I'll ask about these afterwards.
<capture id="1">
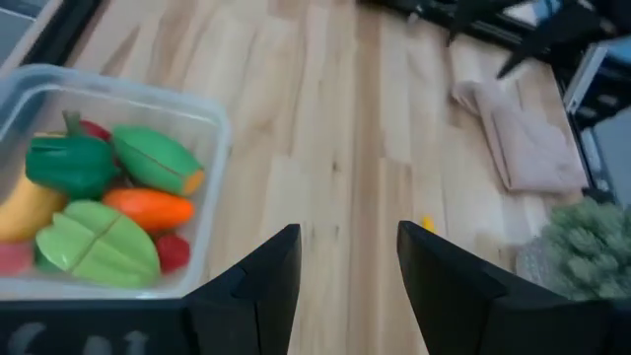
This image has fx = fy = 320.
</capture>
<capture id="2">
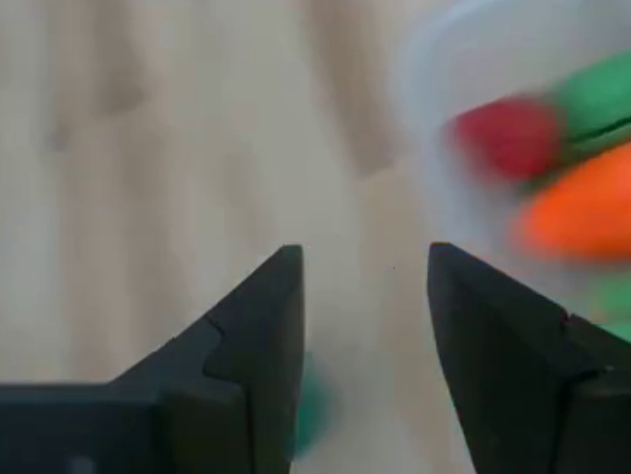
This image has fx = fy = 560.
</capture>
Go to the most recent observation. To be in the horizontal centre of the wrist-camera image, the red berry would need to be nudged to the left.
